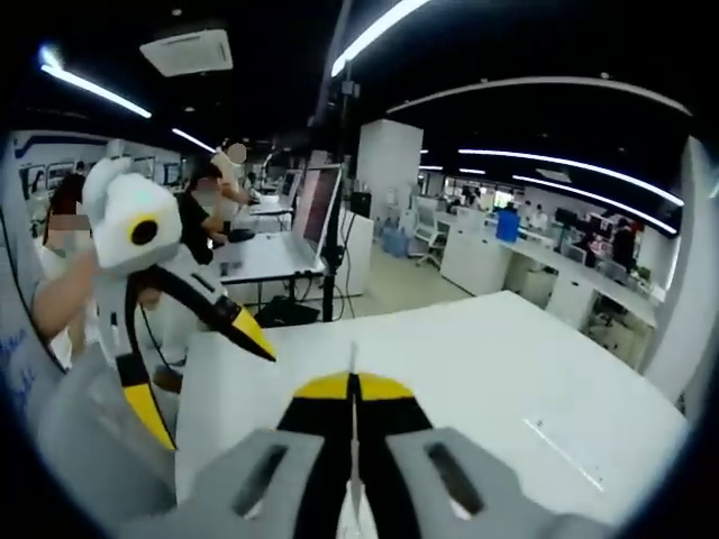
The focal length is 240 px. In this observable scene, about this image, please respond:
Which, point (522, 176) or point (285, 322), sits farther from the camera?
point (522, 176)

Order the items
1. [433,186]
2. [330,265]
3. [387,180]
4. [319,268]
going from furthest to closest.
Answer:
1. [433,186]
2. [387,180]
3. [330,265]
4. [319,268]

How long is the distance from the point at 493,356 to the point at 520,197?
5218mm

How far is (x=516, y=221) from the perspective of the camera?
7.257 ft

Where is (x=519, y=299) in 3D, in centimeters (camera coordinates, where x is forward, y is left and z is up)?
(82.0, -68.3, -13.0)

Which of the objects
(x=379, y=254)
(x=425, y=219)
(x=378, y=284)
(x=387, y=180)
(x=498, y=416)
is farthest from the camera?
(x=387, y=180)

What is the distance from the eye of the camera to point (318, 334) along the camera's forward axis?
0.528 meters

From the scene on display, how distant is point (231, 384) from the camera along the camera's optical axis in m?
0.341

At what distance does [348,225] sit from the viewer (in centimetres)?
203.3

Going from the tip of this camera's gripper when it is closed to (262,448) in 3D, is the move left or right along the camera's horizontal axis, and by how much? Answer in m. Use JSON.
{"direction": "left", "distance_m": 0.037}

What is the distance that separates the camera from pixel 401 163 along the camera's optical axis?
398.1cm

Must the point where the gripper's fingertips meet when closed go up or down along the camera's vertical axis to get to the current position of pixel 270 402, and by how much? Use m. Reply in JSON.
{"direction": "down", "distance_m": 0.166}

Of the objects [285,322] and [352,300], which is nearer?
[285,322]

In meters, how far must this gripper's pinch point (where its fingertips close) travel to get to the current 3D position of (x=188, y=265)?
0.172

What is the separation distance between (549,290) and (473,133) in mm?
3296

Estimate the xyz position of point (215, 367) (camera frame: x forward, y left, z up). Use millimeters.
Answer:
(365, 274, -191)

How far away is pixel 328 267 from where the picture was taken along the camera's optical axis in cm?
65.3

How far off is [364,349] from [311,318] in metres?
1.175

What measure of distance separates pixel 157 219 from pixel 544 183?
18.583 ft

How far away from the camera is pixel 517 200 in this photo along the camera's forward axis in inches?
165.67

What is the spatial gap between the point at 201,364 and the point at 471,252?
2.719 m

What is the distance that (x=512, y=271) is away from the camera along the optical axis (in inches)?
97.02

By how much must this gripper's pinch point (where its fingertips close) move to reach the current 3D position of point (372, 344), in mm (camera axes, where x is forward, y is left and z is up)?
(386, -22, -116)

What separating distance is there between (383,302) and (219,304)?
2100 millimetres

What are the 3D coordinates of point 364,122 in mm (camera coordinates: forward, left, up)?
(4152, -143, 2961)

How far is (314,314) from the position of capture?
1.661 m

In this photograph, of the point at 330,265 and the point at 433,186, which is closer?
the point at 330,265
